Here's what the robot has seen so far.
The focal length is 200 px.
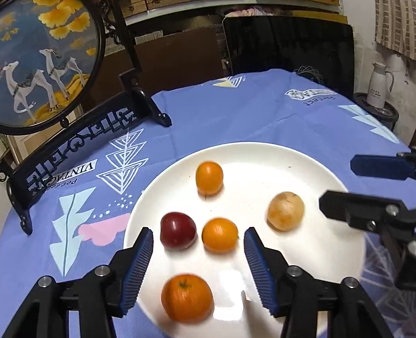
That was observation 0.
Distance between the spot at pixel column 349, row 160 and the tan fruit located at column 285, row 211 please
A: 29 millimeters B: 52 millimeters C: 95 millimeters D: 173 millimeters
D
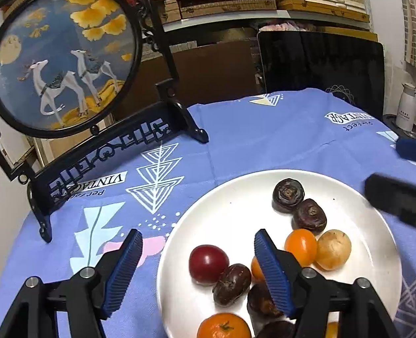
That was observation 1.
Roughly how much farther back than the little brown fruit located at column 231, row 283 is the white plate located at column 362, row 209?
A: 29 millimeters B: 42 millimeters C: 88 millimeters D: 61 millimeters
B
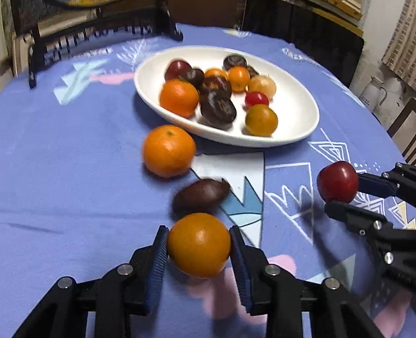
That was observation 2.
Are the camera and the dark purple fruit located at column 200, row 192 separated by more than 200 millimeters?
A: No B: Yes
A
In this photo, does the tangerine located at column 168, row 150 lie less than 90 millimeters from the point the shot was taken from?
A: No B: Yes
A
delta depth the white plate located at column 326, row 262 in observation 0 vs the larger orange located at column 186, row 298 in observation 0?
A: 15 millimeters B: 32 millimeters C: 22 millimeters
B
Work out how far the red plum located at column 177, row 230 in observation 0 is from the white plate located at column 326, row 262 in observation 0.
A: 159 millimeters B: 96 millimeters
A
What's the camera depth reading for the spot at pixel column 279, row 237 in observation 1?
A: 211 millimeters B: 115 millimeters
A
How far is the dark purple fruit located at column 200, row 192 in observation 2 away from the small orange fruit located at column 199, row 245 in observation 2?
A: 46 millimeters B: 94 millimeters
A
